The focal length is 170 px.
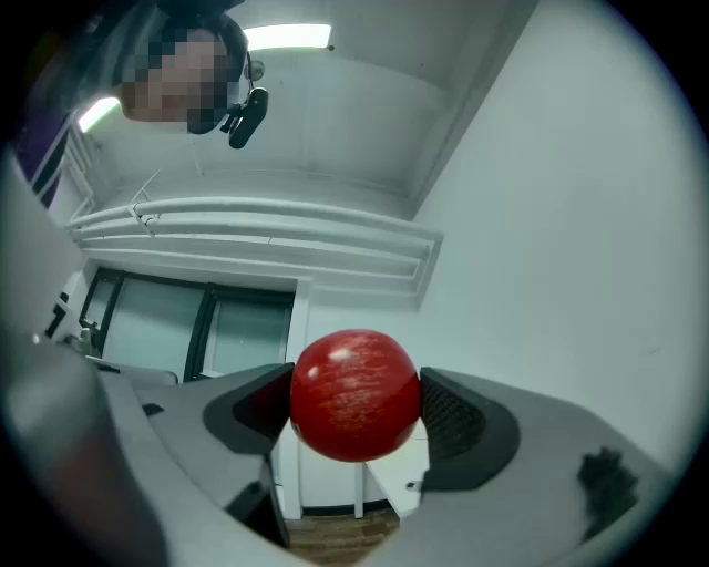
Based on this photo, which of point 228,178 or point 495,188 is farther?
point 228,178

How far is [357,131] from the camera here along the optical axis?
136.1cm

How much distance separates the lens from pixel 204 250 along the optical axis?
122.4 centimetres

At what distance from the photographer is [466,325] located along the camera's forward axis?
2.881 feet

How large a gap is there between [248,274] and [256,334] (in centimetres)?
53.2

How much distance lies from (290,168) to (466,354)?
2517mm

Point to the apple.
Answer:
(355,394)

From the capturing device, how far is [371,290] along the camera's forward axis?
1.40 m

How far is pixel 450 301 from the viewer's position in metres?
1.04

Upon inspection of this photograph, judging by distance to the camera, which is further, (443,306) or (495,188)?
(443,306)

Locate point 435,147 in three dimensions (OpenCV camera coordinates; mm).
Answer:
(768, -1295, 1243)

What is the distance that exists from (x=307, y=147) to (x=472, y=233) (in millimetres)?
1836

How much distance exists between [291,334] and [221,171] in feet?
7.81

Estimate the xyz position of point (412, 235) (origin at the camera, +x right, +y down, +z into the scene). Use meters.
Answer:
(0.404, -0.339, 1.117)

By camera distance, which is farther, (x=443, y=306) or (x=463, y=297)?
(x=443, y=306)

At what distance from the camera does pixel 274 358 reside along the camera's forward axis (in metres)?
1.25

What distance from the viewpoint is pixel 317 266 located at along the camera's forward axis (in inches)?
54.86

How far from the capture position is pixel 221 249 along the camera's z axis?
126.7 cm
